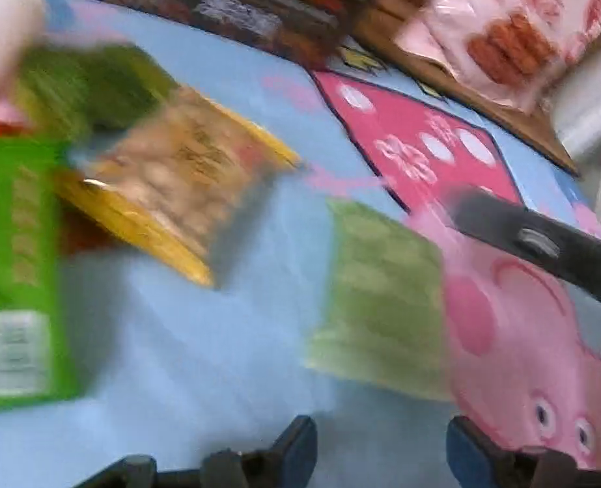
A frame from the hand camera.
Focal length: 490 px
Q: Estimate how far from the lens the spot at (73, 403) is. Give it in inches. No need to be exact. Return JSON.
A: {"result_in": 5}
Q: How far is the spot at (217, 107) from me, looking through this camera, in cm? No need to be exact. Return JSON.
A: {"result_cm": 21}
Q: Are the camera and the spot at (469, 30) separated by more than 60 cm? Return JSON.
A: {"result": false}
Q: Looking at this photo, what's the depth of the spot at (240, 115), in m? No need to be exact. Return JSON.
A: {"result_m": 0.22}
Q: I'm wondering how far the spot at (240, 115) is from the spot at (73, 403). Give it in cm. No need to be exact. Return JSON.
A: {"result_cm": 15}
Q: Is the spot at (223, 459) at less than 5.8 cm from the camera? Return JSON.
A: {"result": false}
